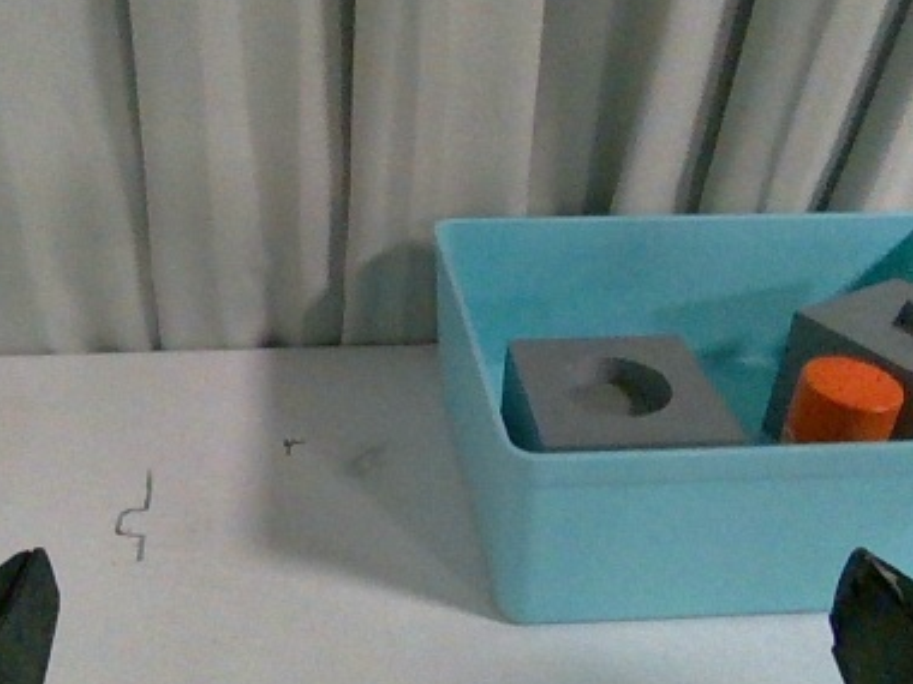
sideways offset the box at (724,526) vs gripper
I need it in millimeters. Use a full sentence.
The lateral move that lines the hand up with the box at (724,526) is 153 mm right.
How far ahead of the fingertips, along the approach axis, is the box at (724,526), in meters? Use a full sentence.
In the gripper's forward direction, the gap from the tips to the box at (724,526) measures 0.234 m.
